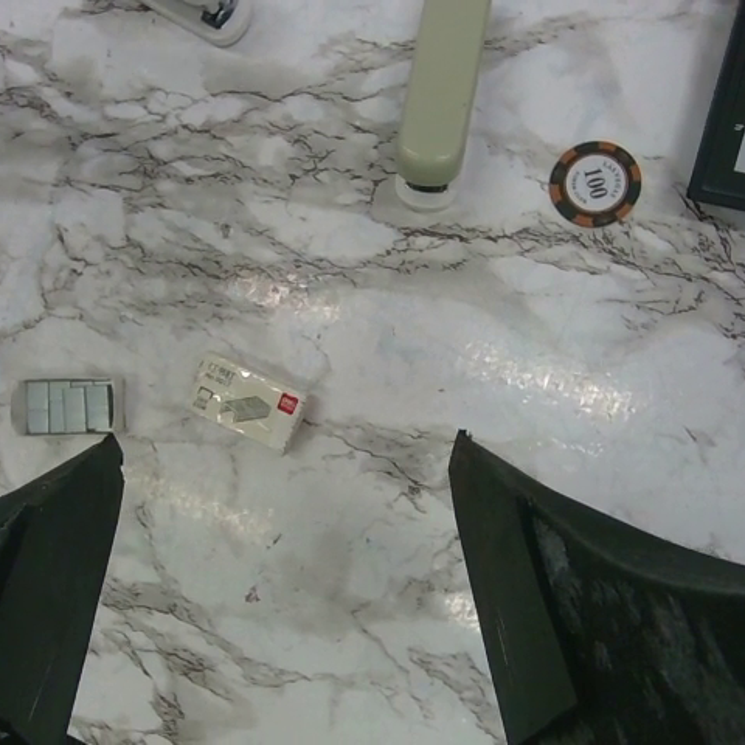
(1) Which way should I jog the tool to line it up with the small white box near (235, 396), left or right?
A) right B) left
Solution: B
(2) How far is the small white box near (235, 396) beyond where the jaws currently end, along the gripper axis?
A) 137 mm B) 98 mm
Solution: B
